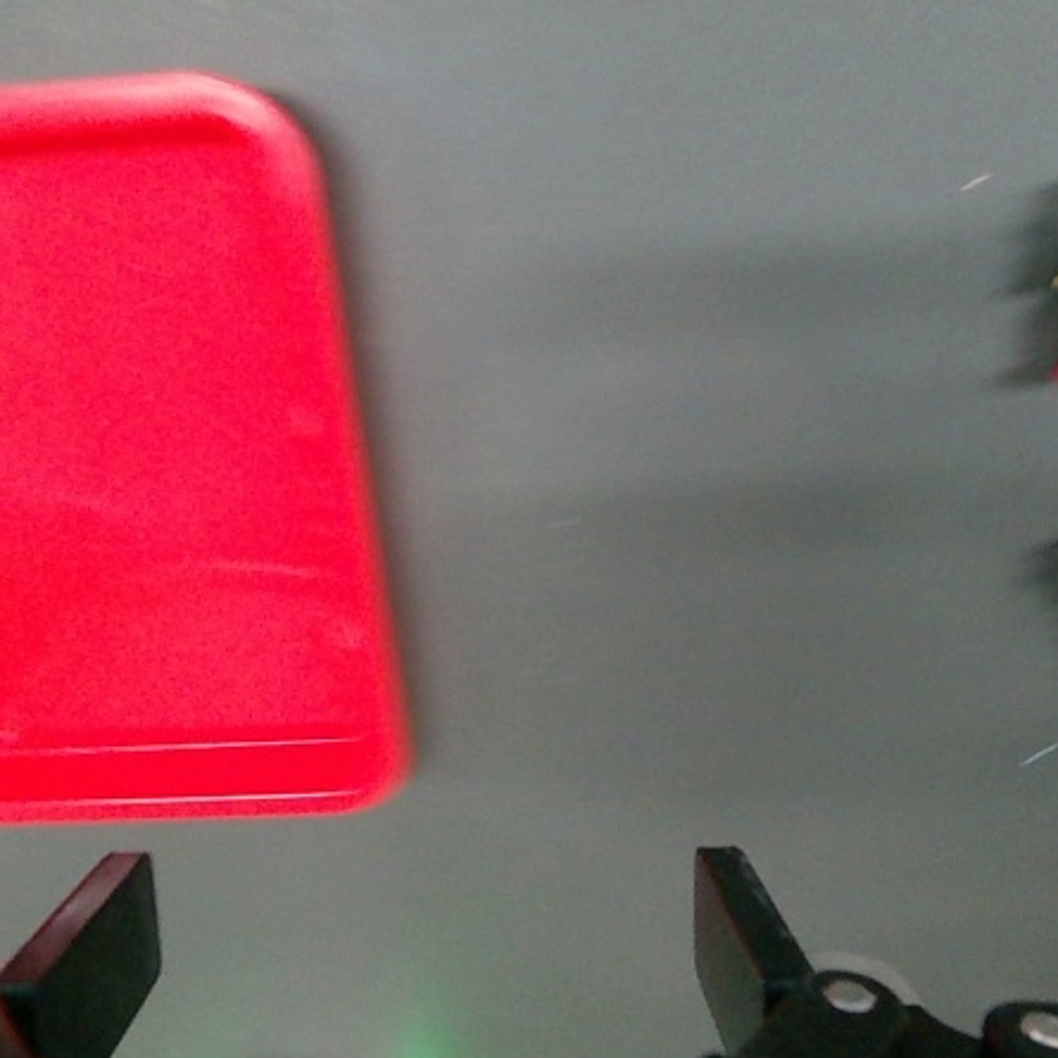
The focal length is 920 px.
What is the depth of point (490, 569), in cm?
42.6
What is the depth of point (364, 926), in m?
0.538
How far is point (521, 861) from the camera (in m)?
0.510
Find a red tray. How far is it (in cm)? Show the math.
Position in the image: (53, 433)
Edges: (28, 85), (82, 820)
Apparent size = sqrt((82 - 28)^2 + (820 - 85)^2) = 737 px
Actual size: about 33.6 cm
Distance from the camera = focal length * actual size / apparent size = 920 * 33.6 / 737 = 41.9 cm
